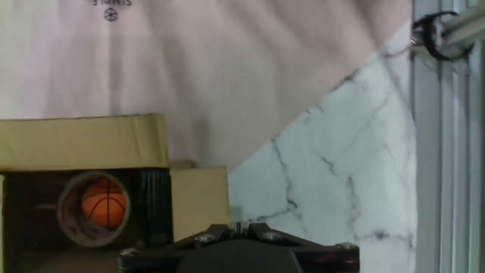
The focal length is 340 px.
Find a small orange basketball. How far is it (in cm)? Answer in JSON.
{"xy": [103, 204], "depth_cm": 39.6}
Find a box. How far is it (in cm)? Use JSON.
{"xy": [115, 143], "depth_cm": 30.5}
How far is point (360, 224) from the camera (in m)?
0.467
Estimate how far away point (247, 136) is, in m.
0.467
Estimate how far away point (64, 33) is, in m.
0.461
